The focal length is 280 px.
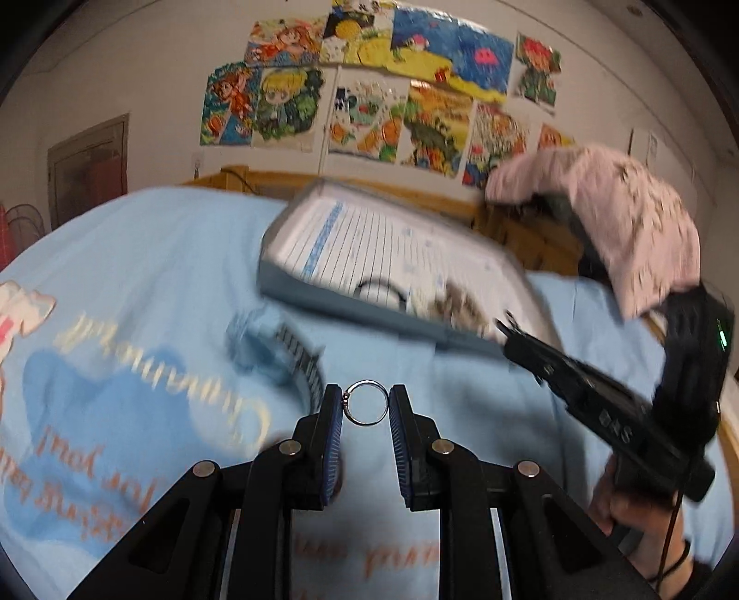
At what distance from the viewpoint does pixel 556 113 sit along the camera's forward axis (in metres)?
0.771

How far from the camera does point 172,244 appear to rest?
0.224 meters

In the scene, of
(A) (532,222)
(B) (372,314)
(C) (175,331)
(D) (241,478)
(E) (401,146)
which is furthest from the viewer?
(E) (401,146)

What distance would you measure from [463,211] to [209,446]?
1.134 metres

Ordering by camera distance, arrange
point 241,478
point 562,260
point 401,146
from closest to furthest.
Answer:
point 241,478 → point 562,260 → point 401,146

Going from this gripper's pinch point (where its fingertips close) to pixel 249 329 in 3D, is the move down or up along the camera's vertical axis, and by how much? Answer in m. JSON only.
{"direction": "up", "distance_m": 0.030}

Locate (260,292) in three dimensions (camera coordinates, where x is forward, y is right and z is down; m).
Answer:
(0.253, -0.098, -0.027)

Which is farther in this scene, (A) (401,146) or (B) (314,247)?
(A) (401,146)

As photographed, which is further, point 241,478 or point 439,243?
point 439,243

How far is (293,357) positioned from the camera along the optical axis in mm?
169

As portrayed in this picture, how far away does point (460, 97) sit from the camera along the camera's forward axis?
79.4 cm

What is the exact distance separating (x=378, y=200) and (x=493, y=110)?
2.976 feet

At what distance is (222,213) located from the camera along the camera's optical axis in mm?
280

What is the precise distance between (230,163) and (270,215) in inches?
35.88

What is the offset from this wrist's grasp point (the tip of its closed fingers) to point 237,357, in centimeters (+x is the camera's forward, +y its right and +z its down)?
(6.6, -9.5, -0.9)

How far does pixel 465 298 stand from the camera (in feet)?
0.904

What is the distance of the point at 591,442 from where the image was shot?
0.634 feet

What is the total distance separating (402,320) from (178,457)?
202 millimetres

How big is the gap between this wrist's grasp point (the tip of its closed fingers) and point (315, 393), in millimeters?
59

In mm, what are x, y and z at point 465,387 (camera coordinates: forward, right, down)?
(245, 92, 60)

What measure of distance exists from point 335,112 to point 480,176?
2.051 feet

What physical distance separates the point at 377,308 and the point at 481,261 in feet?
0.942

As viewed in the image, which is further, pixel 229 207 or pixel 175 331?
pixel 229 207

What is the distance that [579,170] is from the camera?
1.487ft

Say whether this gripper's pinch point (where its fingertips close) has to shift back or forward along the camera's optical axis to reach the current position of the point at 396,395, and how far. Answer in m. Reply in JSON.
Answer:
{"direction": "back", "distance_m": 0.024}

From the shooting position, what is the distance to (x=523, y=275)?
0.402 meters

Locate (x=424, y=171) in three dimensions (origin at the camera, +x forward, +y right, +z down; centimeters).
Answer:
(98.3, 22.9, -58.8)
